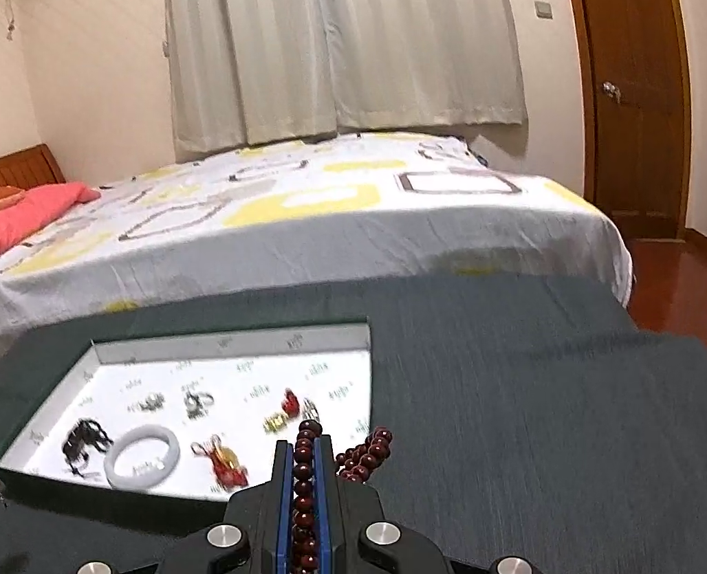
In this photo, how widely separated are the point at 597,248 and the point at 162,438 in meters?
0.644

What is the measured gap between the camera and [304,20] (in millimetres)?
1611

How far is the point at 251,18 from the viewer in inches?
63.04

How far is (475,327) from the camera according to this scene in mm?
440

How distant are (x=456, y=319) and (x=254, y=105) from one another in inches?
65.97

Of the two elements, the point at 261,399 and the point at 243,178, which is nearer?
the point at 261,399

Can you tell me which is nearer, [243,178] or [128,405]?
[128,405]

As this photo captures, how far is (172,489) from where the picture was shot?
26.3cm

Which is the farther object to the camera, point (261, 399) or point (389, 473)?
point (261, 399)

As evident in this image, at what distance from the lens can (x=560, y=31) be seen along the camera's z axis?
164.2 centimetres

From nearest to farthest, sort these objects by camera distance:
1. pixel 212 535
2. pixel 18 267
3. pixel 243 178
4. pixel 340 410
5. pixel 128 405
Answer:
pixel 212 535
pixel 340 410
pixel 128 405
pixel 18 267
pixel 243 178

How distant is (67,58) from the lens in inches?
65.84

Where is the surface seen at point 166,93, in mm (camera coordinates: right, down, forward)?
(-899, -1013, 1823)

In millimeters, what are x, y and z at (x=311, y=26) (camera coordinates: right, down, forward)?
(-145, -1175, 1621)

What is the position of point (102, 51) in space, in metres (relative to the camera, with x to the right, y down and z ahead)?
(-1.253, -1.316, 1.690)

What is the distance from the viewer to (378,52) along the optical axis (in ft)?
5.498

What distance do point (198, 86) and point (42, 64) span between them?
1.049 metres

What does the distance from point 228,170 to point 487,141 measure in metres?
1.235

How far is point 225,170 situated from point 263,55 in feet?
2.322

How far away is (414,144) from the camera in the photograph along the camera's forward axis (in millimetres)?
1496

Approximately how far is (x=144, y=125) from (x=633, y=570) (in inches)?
92.13

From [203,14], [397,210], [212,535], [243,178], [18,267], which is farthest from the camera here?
[203,14]

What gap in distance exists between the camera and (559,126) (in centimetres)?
185.8
